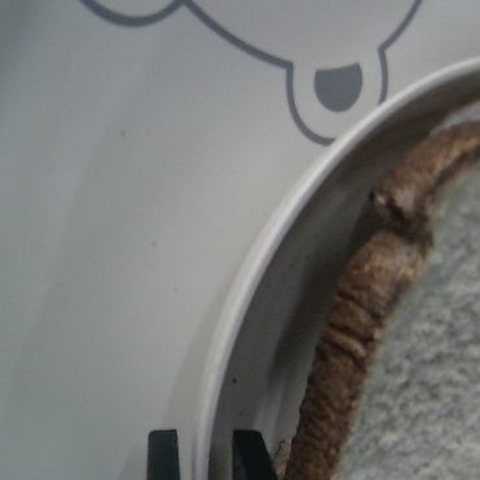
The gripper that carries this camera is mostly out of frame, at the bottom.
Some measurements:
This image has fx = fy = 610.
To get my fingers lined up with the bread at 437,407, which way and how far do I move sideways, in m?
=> It's 0.057 meters to the right.
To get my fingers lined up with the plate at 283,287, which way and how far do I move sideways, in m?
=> It's 0.020 meters to the right.
